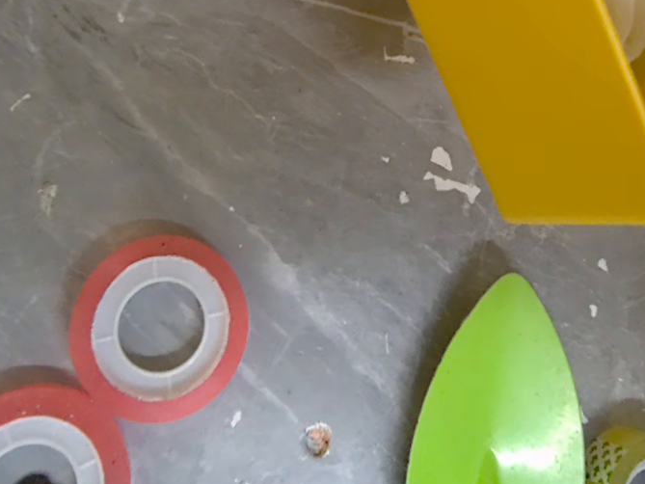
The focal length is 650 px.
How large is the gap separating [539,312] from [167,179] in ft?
0.45

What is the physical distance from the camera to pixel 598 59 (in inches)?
4.22

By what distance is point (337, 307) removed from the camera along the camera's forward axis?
0.753 feet

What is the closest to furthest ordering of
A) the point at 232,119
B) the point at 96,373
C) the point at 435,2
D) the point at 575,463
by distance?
the point at 435,2 < the point at 96,373 < the point at 232,119 < the point at 575,463

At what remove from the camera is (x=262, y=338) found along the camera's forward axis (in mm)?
222

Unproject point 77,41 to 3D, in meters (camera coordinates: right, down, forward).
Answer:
(-0.078, -0.061, 0.207)

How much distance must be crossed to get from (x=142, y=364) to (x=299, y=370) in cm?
5.1

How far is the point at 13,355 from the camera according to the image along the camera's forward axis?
201mm

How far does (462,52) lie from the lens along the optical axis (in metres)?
0.14

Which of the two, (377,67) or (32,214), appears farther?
(377,67)

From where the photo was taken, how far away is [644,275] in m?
0.27

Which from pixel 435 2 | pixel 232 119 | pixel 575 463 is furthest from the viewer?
pixel 575 463

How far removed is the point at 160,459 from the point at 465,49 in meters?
0.15

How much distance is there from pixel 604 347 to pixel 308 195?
0.14 m

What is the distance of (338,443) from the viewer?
9.00 inches

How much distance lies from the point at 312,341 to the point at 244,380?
2.5 cm

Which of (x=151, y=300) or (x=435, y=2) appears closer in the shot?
(x=435, y=2)

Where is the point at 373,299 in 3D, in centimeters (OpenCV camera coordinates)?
(1.9, 1.8, 23.3)

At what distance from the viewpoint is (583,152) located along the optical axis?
0.401 ft

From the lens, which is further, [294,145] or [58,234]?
[294,145]

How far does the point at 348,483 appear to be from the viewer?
229mm

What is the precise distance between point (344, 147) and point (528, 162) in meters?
0.10

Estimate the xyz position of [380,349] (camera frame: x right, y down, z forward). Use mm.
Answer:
(21, 34, 234)
